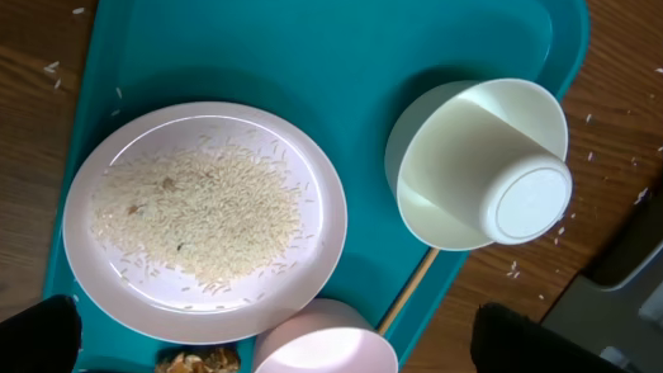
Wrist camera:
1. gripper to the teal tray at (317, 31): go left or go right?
Right
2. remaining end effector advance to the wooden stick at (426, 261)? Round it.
20cm
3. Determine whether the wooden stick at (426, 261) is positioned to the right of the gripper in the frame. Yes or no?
Yes
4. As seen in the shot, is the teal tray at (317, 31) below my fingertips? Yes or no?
No
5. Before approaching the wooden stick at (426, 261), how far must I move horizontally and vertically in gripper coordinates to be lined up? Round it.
Right: 12cm, down: 15cm
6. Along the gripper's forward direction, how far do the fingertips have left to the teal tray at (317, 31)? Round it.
20cm
